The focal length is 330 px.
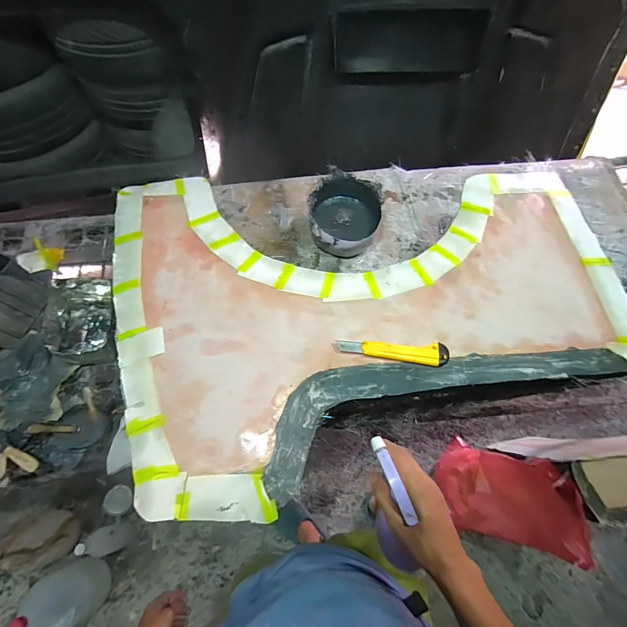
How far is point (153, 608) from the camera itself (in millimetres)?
542

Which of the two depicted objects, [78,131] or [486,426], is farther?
[78,131]

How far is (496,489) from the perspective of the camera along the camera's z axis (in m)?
1.024

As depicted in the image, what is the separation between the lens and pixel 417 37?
1.199 meters

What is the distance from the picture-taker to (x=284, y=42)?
1.180 meters

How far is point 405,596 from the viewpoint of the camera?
49.2cm

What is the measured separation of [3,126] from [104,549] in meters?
1.729

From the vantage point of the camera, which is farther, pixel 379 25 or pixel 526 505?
pixel 379 25

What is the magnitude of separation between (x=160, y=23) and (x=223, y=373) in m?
1.417

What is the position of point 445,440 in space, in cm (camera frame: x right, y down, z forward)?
(53.3, 51.1, 133.7)

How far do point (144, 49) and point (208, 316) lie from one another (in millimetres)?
1344

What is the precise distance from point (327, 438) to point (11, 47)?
6.307ft

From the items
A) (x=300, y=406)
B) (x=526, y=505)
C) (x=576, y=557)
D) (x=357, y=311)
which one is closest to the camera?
(x=300, y=406)

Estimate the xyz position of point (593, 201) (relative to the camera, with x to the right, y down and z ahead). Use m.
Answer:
(0.741, -0.297, 0.876)

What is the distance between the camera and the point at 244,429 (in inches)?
19.81

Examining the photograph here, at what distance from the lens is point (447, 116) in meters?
1.393

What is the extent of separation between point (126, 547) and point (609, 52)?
2.422 meters

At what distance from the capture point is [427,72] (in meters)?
1.285

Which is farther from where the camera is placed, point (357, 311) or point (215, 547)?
point (215, 547)

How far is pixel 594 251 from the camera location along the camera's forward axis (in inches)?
25.37

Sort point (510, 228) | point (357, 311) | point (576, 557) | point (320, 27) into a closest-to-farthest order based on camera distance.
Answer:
point (357, 311) < point (510, 228) < point (576, 557) < point (320, 27)

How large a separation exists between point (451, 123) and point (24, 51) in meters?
1.717

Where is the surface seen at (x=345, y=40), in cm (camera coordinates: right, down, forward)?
(11.5, -98.5, 119.4)
